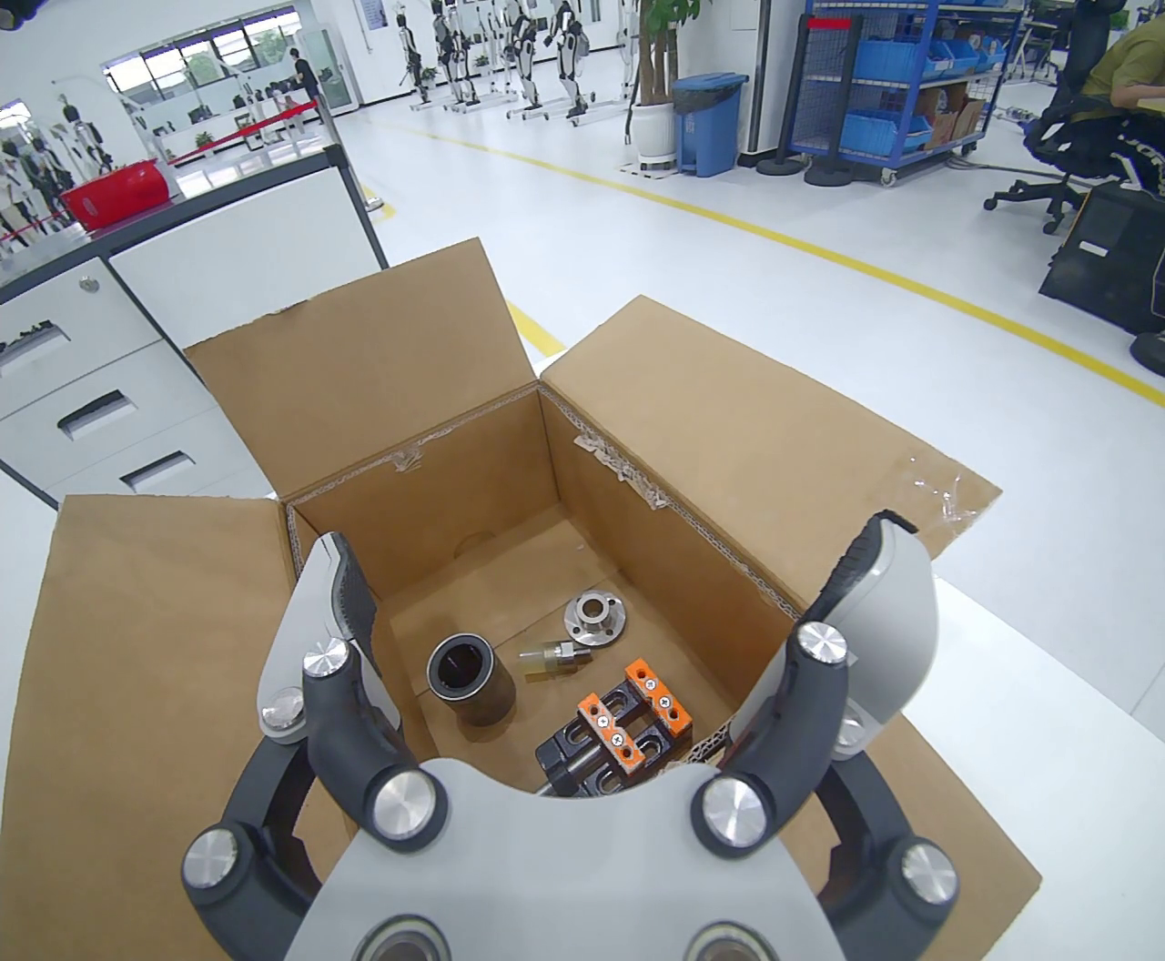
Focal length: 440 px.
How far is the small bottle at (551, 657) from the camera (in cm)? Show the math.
Actual span: about 6.3 cm
Edge pixels: (517, 661), (591, 654)
Apparent span = sqrt((591 - 517)^2 + (661 - 654)^2) = 74 px
Depth = focal length * actual span / apparent span = 440 * 6.3 / 74 = 37.5 cm
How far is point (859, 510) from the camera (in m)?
0.239
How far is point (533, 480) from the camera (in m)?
0.466
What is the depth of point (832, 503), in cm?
24.6
